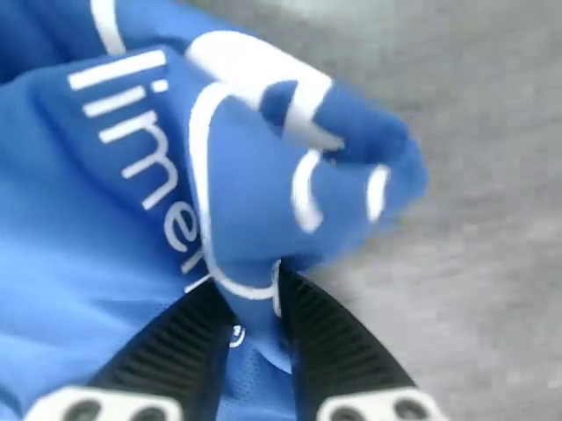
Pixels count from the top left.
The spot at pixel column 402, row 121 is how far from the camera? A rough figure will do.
10 cm

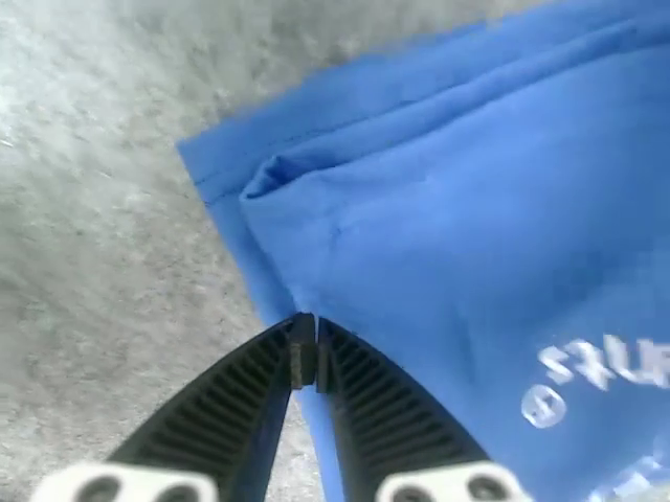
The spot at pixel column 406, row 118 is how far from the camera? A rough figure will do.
13 cm

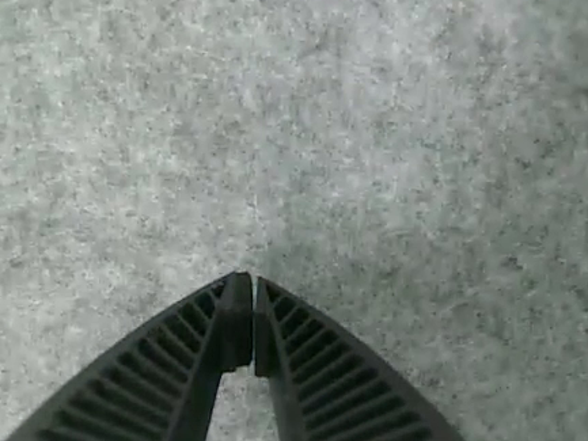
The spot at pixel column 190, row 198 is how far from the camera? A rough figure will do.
14 cm

